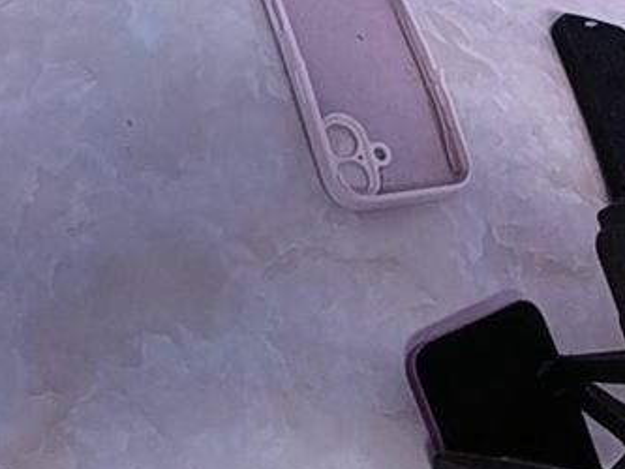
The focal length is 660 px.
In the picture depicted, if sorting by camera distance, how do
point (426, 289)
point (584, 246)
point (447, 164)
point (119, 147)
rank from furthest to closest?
1. point (584, 246)
2. point (447, 164)
3. point (426, 289)
4. point (119, 147)

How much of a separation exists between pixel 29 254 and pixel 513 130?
243mm

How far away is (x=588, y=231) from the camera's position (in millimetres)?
331

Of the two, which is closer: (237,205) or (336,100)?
(237,205)

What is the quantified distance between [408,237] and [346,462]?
3.92 inches

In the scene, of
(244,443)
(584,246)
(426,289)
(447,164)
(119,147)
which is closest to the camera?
(244,443)

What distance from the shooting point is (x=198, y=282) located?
24.3cm

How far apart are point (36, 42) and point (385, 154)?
159 millimetres

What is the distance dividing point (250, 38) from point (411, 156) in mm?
91

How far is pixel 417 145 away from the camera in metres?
0.302

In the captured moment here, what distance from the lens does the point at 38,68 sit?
9.72 inches

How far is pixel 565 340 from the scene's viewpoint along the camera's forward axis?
0.985 ft

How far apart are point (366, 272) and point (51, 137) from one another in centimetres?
13.7

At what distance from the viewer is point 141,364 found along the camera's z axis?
224 millimetres

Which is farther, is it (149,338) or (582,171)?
(582,171)

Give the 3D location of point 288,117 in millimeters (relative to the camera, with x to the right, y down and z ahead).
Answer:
(-10, -51, 284)

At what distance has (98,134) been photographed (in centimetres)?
24.8

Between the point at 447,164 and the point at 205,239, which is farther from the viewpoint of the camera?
the point at 447,164

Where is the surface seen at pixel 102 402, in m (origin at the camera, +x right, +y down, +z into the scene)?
(-0.071, 0.058, 0.214)

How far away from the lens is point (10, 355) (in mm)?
207

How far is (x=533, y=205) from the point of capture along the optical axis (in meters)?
0.321

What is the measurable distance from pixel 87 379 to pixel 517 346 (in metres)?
0.176

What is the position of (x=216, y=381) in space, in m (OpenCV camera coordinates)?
(-0.034, 0.053, 0.232)
